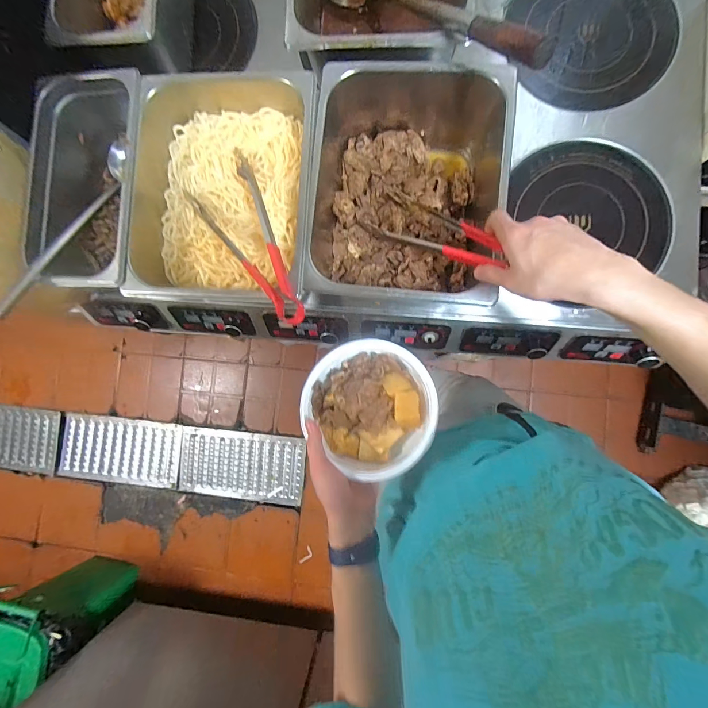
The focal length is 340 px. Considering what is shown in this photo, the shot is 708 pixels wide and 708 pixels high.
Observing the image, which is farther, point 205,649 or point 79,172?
point 205,649

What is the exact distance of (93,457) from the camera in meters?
1.683

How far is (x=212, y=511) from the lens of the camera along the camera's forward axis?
1.557 m

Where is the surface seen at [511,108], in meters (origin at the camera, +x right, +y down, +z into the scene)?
(0.205, -0.319, 0.440)

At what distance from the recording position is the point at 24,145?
0.511m

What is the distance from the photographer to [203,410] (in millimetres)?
1565

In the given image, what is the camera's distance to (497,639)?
22.4 centimetres

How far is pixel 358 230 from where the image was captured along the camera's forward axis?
560mm

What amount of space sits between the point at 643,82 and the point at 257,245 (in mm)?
716

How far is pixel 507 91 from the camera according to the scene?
1.426 ft

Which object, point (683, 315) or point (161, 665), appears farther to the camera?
point (161, 665)

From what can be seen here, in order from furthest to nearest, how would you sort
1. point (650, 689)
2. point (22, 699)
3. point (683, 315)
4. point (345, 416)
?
point (22, 699) → point (345, 416) → point (683, 315) → point (650, 689)

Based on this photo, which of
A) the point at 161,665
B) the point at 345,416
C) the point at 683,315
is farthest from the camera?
the point at 161,665

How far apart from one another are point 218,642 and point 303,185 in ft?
6.040

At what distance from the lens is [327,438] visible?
0.442 m

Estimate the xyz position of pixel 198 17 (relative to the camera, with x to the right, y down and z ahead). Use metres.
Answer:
(-0.301, -0.652, 0.655)

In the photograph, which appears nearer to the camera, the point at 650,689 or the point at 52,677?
the point at 650,689

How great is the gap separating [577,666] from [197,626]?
1800 millimetres

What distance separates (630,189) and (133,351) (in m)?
1.870

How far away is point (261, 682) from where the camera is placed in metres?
1.390

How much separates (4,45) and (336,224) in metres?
0.560

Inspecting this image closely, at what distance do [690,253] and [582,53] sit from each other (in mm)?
395

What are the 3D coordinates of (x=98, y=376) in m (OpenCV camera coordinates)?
(-1.261, 0.112, 1.669)
